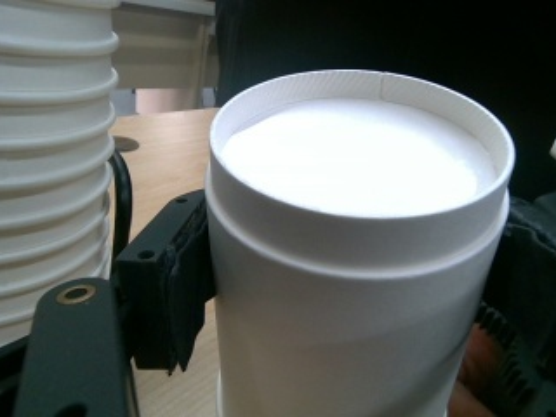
Question: How long would a straight line from the spot at pixel (129,310) to the spot at pixel (235,51) be? Answer in centimeters. Leave out the unit.
Answer: 172.8

Question: How long would a straight line from the spot at pixel (456,270) to the spot at pixel (185,131) be? Answer in centimeters. Leave out the unit.
Answer: 54.5

Question: How long would a straight line from the spot at pixel (86,131) to the spot at pixel (202,336) be? Answer in centimeters. Leave out the unit.
Answer: 16.8

Question: Tell which is farther away: the spot at pixel (185,131) or the spot at pixel (445,264).
Answer: spot at pixel (185,131)

Question: Of the spot at pixel (235,51) and the spot at pixel (86,131), which one is farther from the camera?
Answer: spot at pixel (235,51)

